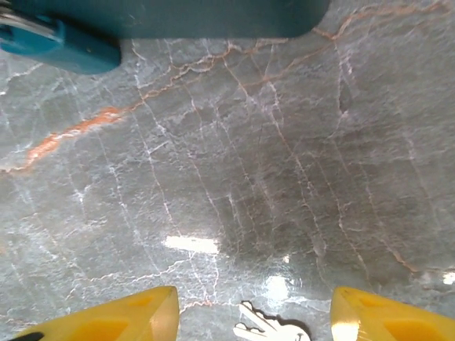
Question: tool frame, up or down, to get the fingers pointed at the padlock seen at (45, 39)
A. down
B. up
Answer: B

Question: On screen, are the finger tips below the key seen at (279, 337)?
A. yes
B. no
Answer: B

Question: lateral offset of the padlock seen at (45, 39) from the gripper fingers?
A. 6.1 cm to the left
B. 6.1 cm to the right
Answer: A

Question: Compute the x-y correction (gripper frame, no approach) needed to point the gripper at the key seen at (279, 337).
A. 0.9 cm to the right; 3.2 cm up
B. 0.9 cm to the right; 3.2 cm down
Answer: B

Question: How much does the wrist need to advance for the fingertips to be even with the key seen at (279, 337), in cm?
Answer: 1.2 cm

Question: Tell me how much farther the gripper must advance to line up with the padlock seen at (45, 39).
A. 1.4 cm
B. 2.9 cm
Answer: B

